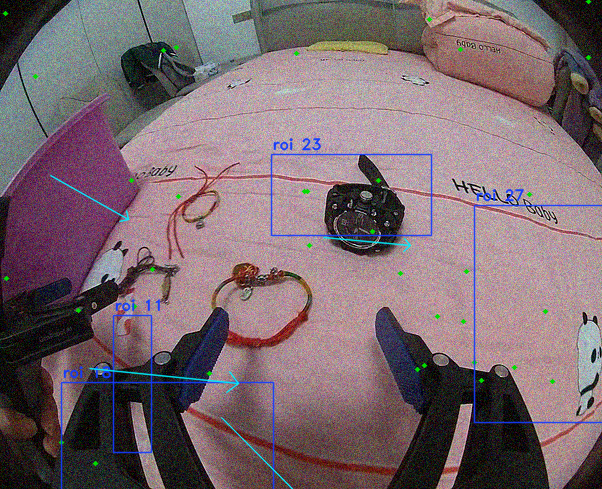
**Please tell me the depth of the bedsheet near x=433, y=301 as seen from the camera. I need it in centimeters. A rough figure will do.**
15

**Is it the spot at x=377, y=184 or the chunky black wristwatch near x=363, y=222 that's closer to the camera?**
chunky black wristwatch near x=363, y=222

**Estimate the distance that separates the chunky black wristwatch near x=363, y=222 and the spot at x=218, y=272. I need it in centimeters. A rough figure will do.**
13

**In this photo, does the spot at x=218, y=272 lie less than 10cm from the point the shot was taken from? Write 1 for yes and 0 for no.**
0

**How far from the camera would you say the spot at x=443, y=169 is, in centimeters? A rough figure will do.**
23

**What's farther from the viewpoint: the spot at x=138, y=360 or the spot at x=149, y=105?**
spot at x=149, y=105

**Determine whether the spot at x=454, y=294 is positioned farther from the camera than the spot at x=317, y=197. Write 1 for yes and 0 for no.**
0

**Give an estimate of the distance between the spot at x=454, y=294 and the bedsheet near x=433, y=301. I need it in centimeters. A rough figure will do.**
2

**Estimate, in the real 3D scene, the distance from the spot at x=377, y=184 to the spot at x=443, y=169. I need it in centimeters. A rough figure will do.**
11

